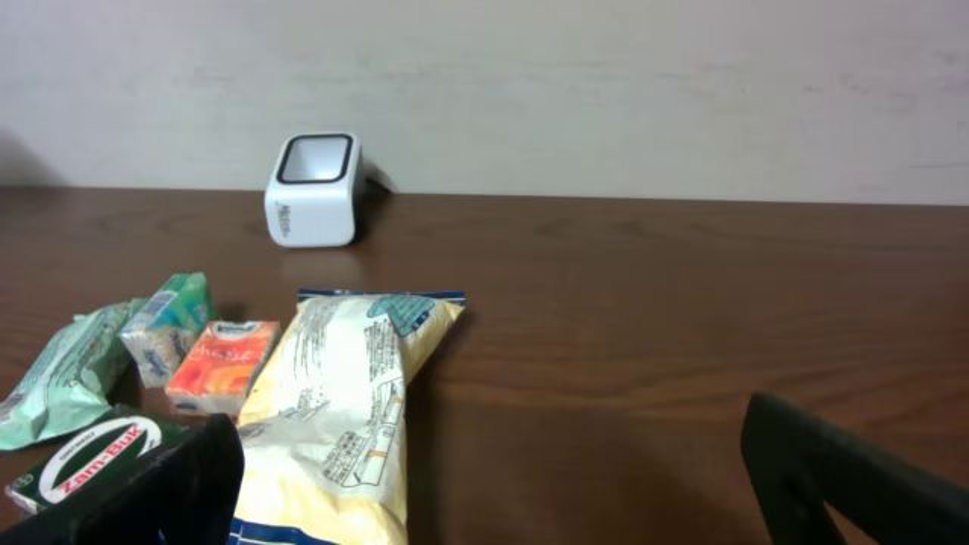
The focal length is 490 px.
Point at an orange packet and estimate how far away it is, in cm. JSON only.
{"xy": [206, 386], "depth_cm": 30.2}
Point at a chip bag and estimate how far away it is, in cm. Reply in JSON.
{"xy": [321, 417], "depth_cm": 26.4}
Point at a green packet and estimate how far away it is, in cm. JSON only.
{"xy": [55, 403], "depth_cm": 29.1}
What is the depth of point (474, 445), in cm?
29.5
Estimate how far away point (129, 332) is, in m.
0.313
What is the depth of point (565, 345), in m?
0.370
